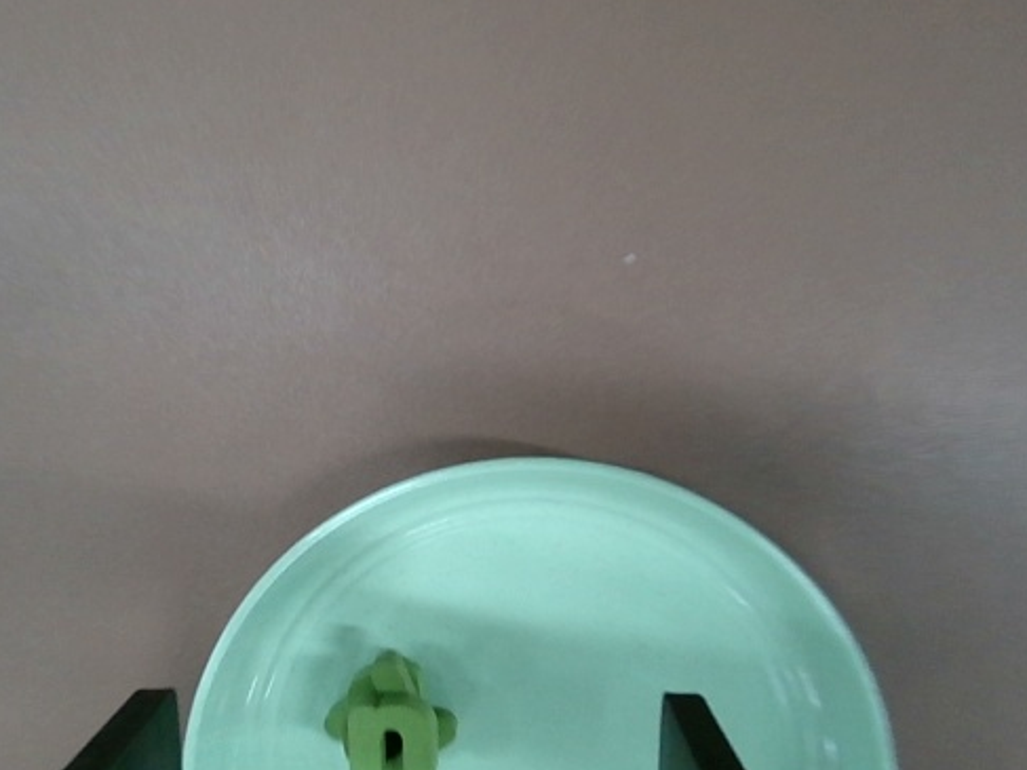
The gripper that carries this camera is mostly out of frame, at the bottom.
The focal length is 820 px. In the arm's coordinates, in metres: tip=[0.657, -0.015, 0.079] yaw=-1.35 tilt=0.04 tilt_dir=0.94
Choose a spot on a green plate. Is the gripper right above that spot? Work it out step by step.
Green plate: pixel (555, 589)
Going straight down, the gripper lands at: (444, 619)
Gap right in the picture: about 0.033 m
Gap up in the picture: about 0.009 m
Picture right, in the arm's axes = (cos(yaw), sin(yaw)) = (cos(-1.35), sin(-1.35)) = (0.219, -0.976)
Picture up, in the arm's axes = (-sin(yaw), cos(yaw)) = (0.976, 0.219)
Move = gap right * picture right + gap up * picture up = 0.033 * (0.219, -0.976) + 0.009 * (0.976, 0.219) = (0.016, -0.030) m
Target = tip + move = (0.657, -0.015) + (0.016, -0.030) = (0.673, -0.045) m
Length of the move = sqrt(0.016^2 + (-0.030)^2) = 0.034 m
Lined up (within 0.02 m)? 0.034 >= 0.02, so no
